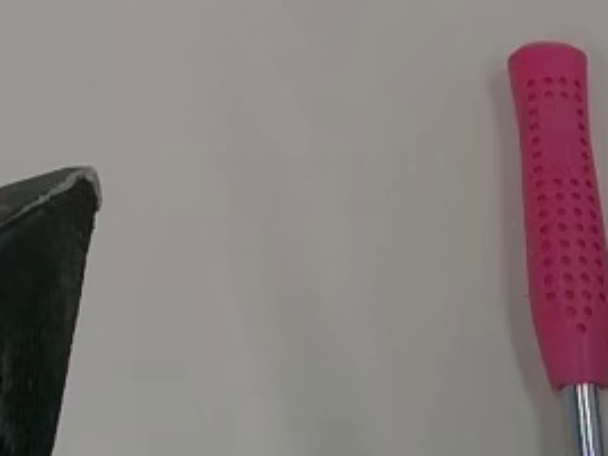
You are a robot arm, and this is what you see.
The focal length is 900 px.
> the pink handle @ x=568, y=271, width
1) 20 mm
2) 66 mm
3) 36 mm
1) 20 mm
> Tell me the distance between the camera and the pink handle @ x=568, y=271.
1) 112 mm
2) 238 mm
2) 238 mm
